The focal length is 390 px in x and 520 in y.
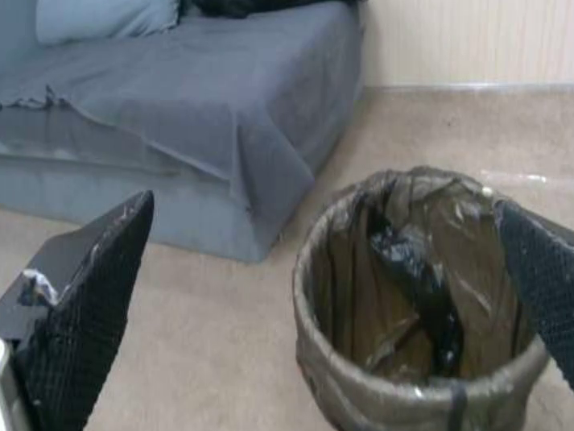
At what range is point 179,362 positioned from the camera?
72.3cm

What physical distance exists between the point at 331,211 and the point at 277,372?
28.7cm

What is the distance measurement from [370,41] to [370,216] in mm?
943

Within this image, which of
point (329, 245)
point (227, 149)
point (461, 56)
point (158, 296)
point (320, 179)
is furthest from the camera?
point (461, 56)

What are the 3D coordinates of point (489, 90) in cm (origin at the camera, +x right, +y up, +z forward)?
(61.6, 28.4, 122.1)

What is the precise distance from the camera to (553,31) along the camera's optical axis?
3.642 ft

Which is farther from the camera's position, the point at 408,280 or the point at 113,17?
the point at 113,17

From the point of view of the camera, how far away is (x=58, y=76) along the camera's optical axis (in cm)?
103.4

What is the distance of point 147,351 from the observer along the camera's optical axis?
75.5 centimetres

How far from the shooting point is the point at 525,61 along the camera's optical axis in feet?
3.834

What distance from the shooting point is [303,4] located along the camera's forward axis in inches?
42.74

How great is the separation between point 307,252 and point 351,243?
0.276ft

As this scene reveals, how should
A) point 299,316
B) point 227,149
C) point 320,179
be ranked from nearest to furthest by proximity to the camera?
1. point 299,316
2. point 227,149
3. point 320,179

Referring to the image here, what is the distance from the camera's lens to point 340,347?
1.720 ft

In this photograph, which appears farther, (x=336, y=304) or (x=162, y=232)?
(x=162, y=232)

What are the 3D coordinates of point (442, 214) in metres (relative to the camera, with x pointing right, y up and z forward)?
(0.187, 0.000, 0.484)

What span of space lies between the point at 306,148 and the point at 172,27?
0.666m

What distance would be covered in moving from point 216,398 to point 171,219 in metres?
0.375

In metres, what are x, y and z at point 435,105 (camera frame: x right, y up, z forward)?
(0.450, 0.248, 1.215)

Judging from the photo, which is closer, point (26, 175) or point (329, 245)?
point (329, 245)

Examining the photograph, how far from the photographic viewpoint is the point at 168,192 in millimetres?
878

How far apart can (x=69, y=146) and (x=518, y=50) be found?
1.238m

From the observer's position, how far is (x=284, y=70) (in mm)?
796
